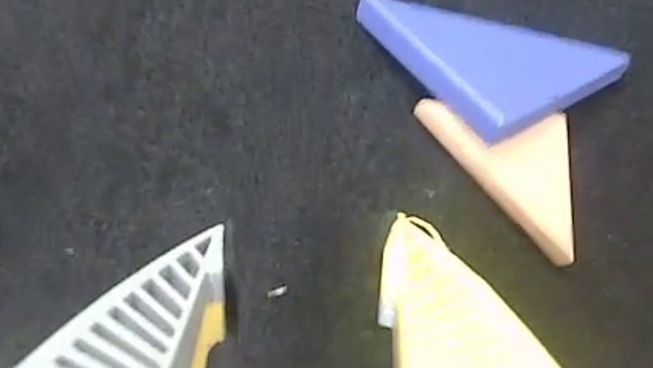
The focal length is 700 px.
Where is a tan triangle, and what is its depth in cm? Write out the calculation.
Pixel: (518, 180)
Edges: (485, 192), (565, 115)
Size in pixels = sqrt((565 - 485)^2 + (192 - 115)^2) = 111 px
Physical size ≈ 2.7 cm
Depth = focal length * physical size / size in pixels = 700 * 2.7 / 111 = 17.0 cm
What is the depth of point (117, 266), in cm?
15.9
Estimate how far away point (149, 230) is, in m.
0.161
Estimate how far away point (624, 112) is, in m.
0.173
